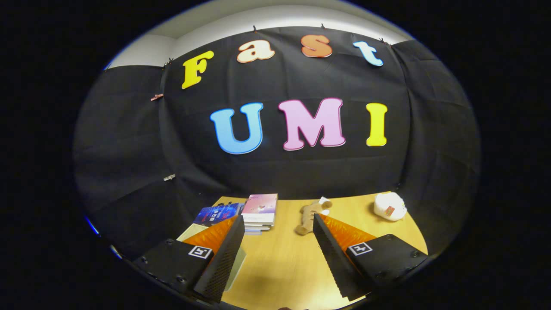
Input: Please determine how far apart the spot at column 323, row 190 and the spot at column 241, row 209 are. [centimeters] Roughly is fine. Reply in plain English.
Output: A string stretched from the spot at column 323, row 190 to the spot at column 241, row 209 would measure 51 centimeters.
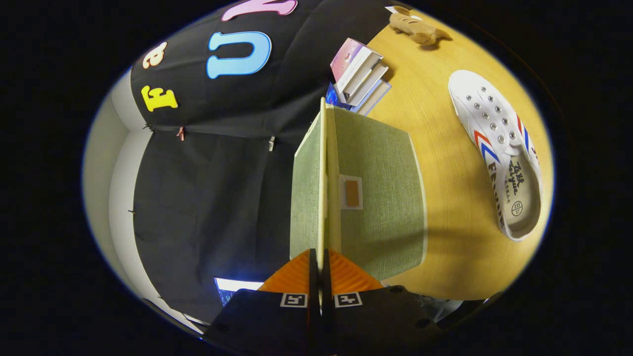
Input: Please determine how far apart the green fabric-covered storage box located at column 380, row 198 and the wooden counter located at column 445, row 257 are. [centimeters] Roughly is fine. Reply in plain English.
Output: A string stretched from the green fabric-covered storage box located at column 380, row 198 to the wooden counter located at column 445, row 257 would measure 17 centimeters.
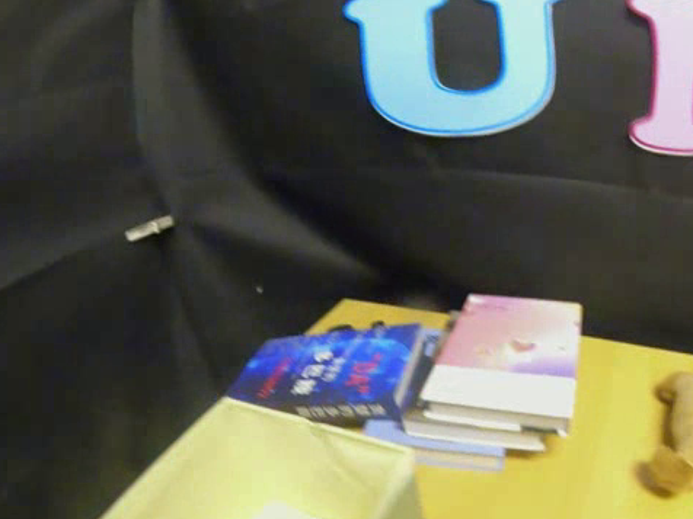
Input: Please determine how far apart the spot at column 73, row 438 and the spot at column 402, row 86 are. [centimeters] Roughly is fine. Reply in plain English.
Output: A string stretched from the spot at column 73, row 438 to the spot at column 402, row 86 would measure 95 centimeters.
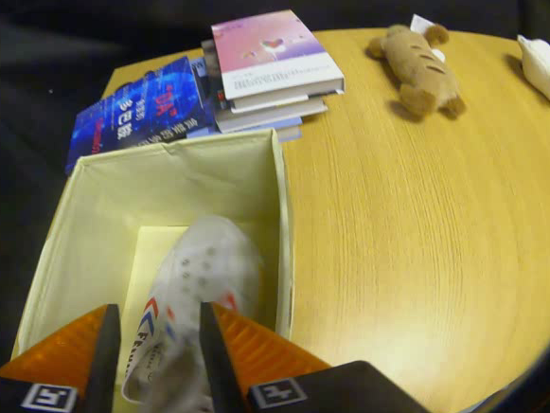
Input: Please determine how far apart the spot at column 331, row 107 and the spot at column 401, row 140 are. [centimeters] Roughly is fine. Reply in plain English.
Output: A string stretched from the spot at column 331, row 107 to the spot at column 401, row 140 would measure 13 centimeters.
